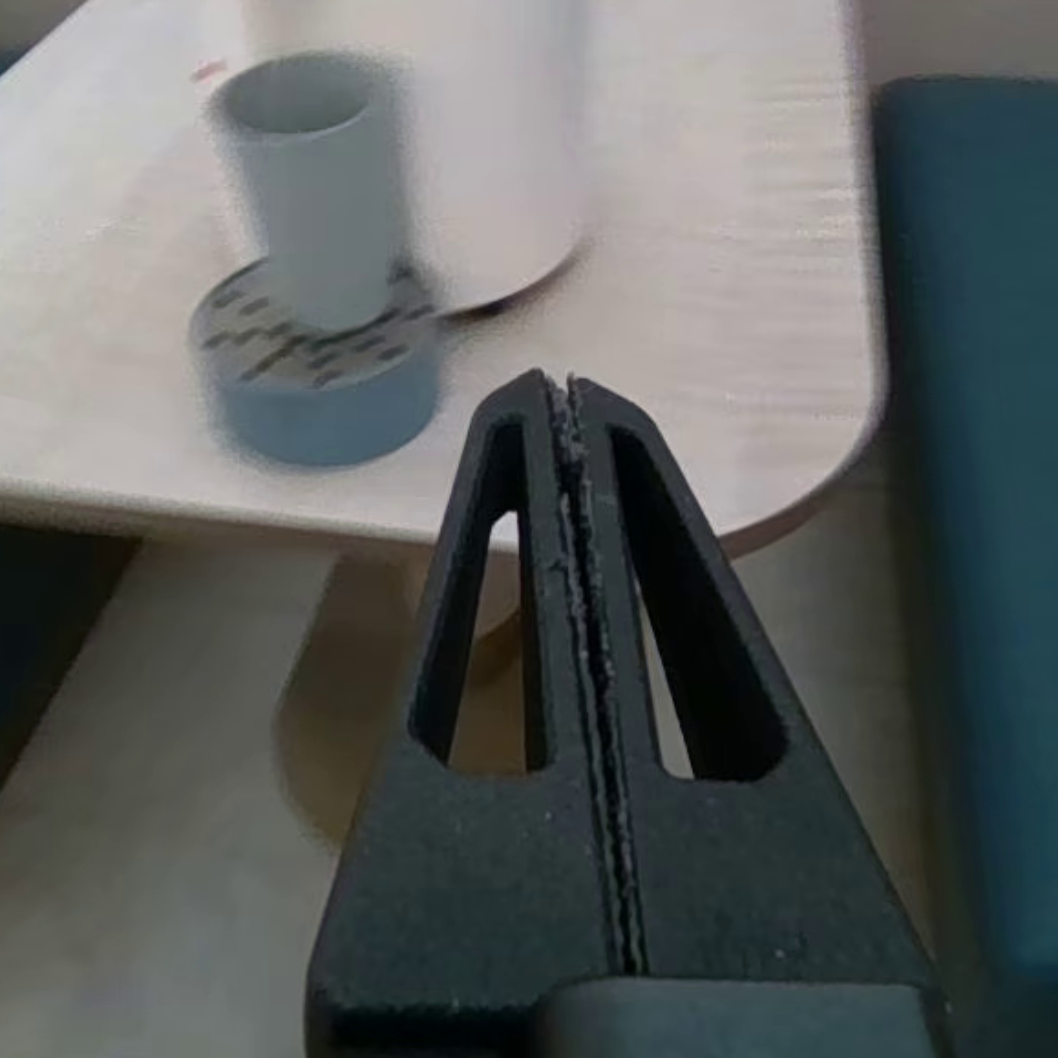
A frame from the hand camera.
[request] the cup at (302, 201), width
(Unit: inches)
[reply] About 2.9 inches.
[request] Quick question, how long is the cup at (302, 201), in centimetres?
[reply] It's about 12.8 centimetres long.
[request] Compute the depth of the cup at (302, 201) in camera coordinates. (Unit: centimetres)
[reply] About 51.2 centimetres.
